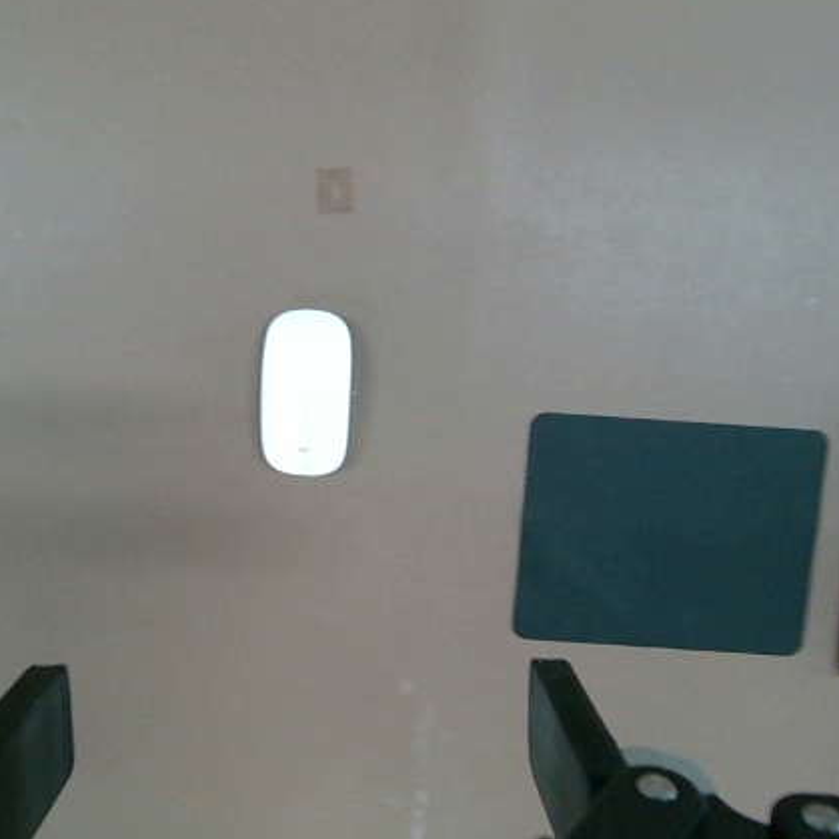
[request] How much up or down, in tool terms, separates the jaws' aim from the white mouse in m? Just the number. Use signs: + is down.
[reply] -0.057
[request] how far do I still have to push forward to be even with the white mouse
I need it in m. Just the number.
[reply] 0.364
